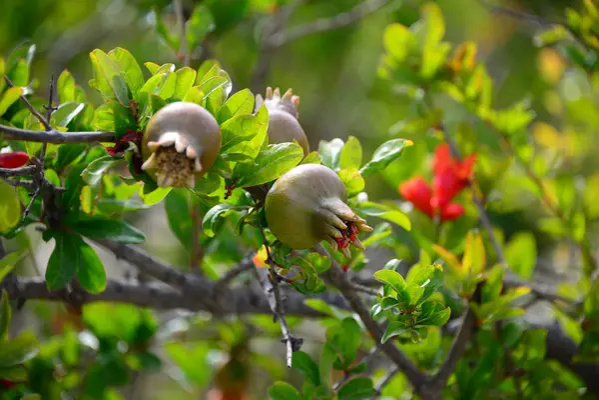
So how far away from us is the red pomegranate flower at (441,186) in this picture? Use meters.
Approximately 0.709 m

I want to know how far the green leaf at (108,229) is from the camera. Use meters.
Approximately 0.561 m

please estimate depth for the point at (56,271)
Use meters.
Approximately 0.540 m

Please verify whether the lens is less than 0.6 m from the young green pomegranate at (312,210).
Yes

